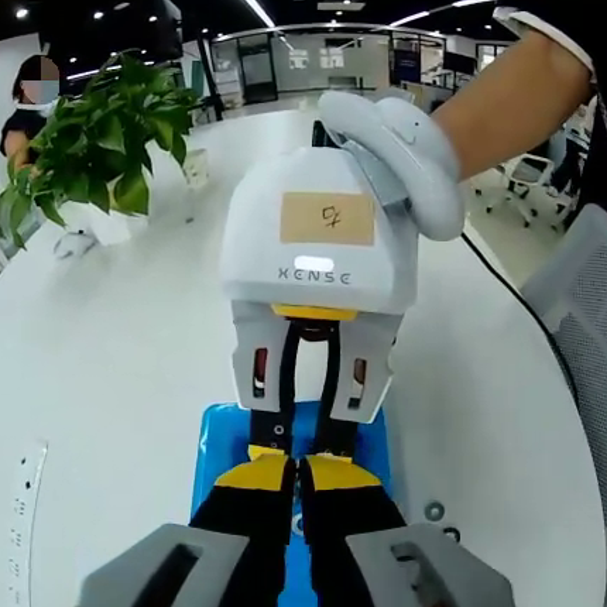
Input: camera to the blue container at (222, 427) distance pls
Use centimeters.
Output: 20.2 cm
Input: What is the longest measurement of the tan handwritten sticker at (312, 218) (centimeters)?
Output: 2.5 cm
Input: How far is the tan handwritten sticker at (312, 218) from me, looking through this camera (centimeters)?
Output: 7.7 cm
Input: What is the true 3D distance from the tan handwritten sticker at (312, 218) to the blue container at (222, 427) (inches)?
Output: 6.8 in
